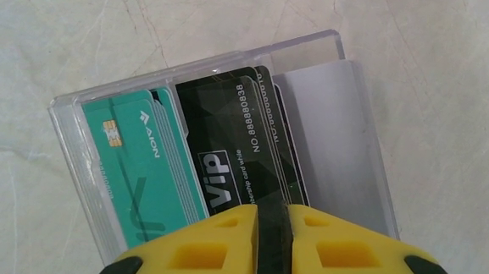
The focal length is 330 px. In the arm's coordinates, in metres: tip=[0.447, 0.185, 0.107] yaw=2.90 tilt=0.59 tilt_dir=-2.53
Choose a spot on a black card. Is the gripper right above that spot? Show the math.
Black card: pixel (237, 138)
Going straight down, the gripper lands at: (231, 186)
Offset right in the image ≈ 0.002 m
Offset up in the image ≈ 0.019 m
Image right, in the arm's axes = (cos(yaw), sin(yaw)) = (cos(2.90), sin(2.90)) = (-0.971, 0.239)
Image up, in the arm's axes = (-sin(yaw), cos(yaw)) = (-0.239, -0.971)
Move = offset right × image right + offset up × image up = 0.002 × (-0.971, 0.239) + 0.019 × (-0.239, -0.971) = (-0.006, -0.018) m
Goal = tip + move = (0.447, 0.185) + (-0.006, -0.018) = (0.441, 0.167) m
Length of the move = √((-0.006)² + (-0.018)²) = 0.019 m
Lined up (within 0.02 m)? 0.019 < 0.02, so yes
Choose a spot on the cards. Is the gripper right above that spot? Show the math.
Cards: pixel (135, 164)
Going straight down, the gripper lands at: (231, 186)
Offset right in the image ≈ -0.034 m
Offset up in the image ≈ 0.009 m
Image right, in the arm's axes = (cos(yaw), sin(yaw)) = (cos(2.90), sin(2.90)) = (-0.971, 0.239)
Image up, in the arm's axes = (-sin(yaw), cos(yaw)) = (-0.239, -0.971)
Move = offset right × image right + offset up × image up = -0.034 × (-0.971, 0.239) + 0.009 × (-0.239, -0.971) = (0.031, -0.017) m
Goal = tip + move = (0.447, 0.185) + (0.031, -0.017) = (0.478, 0.168) m
Length of the move = √(0.031² + (-0.017)²) = 0.035 m
Lined up (within 0.02 m)? 0.035 ≥ 0.02, so no
